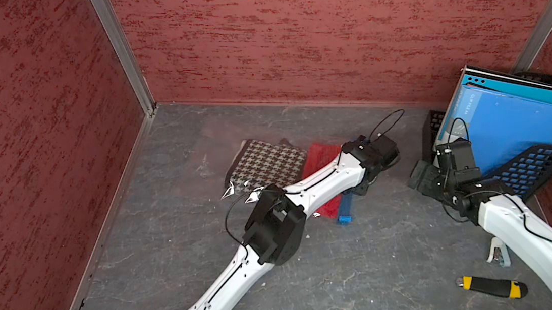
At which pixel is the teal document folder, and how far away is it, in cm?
(472, 78), 87.6 cm
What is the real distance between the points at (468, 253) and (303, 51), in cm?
71.3
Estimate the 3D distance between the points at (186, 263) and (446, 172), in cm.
64.0
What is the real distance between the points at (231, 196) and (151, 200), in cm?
22.5
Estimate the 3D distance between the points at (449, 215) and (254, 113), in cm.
69.6
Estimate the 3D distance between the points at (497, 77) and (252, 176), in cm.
67.1
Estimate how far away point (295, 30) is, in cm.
103.3
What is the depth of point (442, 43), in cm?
106.7
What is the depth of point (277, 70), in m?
1.153
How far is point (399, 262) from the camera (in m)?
0.899
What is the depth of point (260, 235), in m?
0.664
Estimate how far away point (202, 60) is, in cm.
111.9
